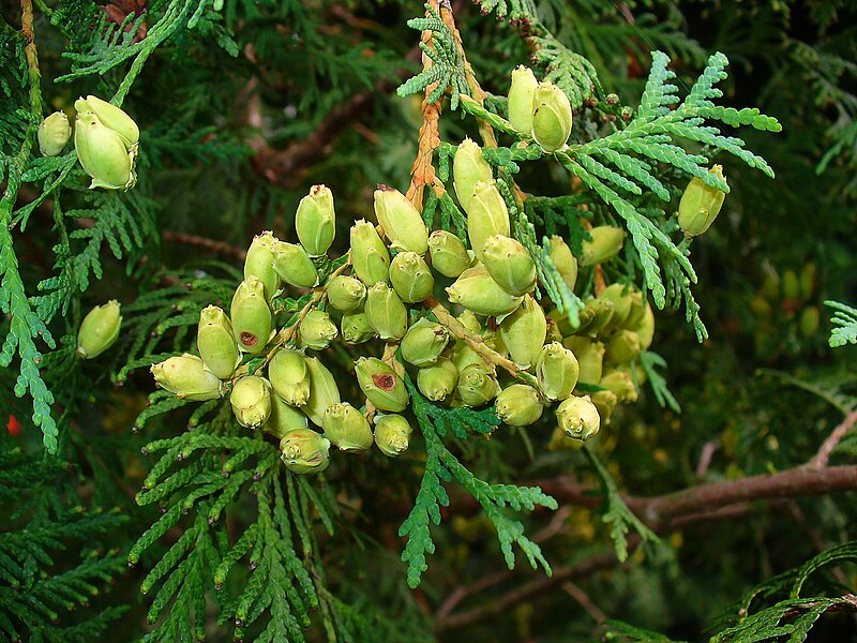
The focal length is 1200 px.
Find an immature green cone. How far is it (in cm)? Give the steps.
Location: (485, 215)
Edge pixels: (480, 259), (491, 181)
Apparent size = sqrt((491 - 480)**2 + (259 - 181)**2) = 79 px
Actual size ~ 1.1 cm
Distance from the camera = focal length * actual size / apparent size = 1200 * 1.1 / 79 = 16.7 cm
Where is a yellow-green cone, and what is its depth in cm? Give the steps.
Location: (251, 316)
Edge pixels: (249, 277), (253, 354)
Apparent size = sqrt((253 - 249)**2 + (354 - 277)**2) = 77 px
Actual size ~ 1.1 cm
Distance from the camera = focal length * actual size / apparent size = 1200 * 1.1 / 77 = 17.1 cm
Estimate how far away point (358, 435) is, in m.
0.174
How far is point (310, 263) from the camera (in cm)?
17.7
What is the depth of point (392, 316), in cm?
17.2
